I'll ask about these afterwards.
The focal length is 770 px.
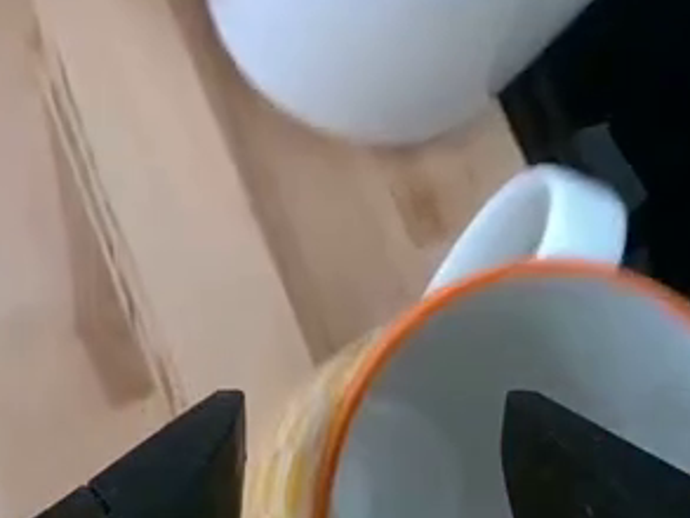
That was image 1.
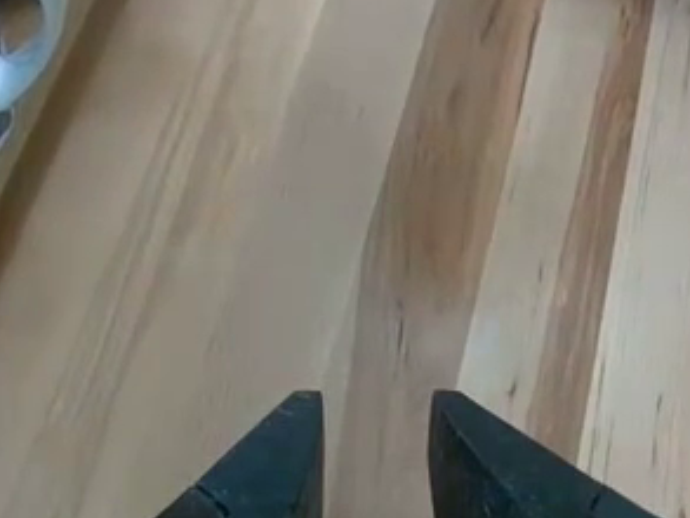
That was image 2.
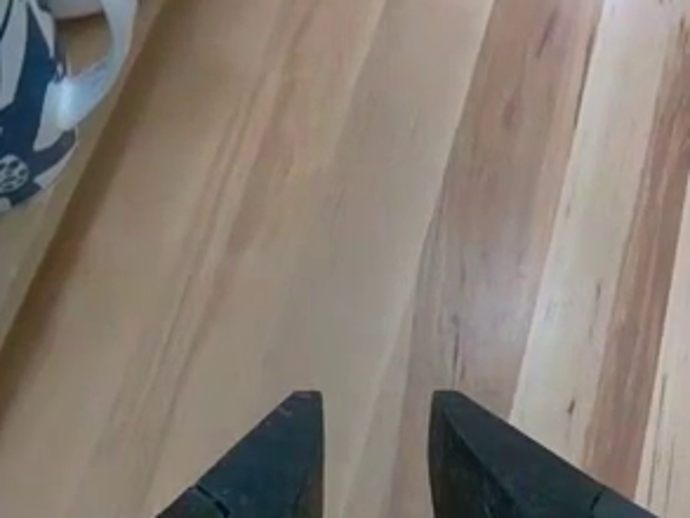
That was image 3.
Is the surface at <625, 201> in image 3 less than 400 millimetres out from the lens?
Yep.
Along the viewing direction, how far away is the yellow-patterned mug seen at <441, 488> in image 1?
220 millimetres.
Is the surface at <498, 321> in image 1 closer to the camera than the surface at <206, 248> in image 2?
Yep.
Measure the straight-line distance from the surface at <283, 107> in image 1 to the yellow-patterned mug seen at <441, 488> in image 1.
120 millimetres.
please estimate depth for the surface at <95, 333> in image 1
202 millimetres.
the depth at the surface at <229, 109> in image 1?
231 millimetres.
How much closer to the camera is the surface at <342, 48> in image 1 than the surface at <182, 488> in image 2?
53 millimetres.
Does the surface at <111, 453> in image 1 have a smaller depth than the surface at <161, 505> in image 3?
Yep.
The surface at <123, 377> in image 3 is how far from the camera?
265 millimetres.
